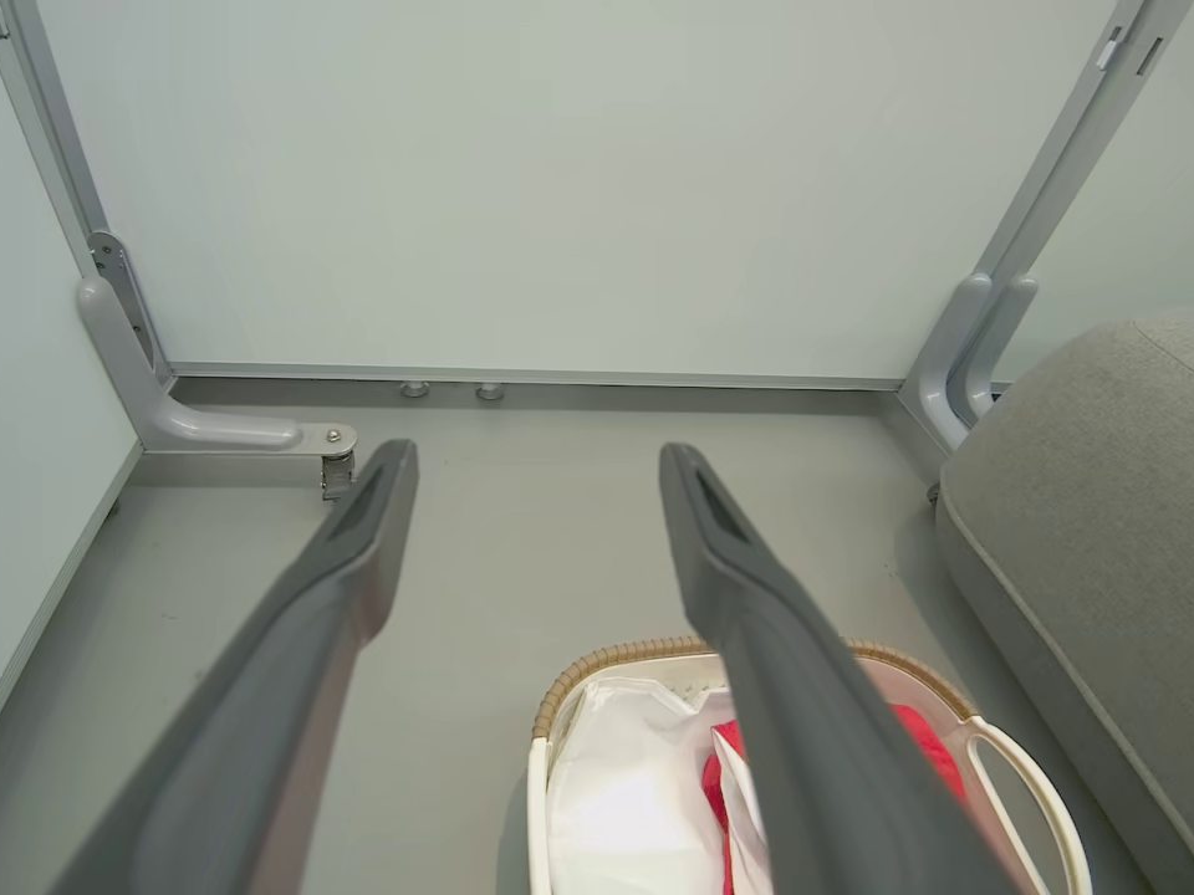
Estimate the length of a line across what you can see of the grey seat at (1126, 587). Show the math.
Physical span ≈ 39.3 cm
Opposite edges: (1126, 322), (1126, 845)
Apparent span = 845 − 322 = 523 px
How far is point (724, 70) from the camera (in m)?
0.54
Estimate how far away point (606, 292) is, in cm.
67.7
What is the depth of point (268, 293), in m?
0.64
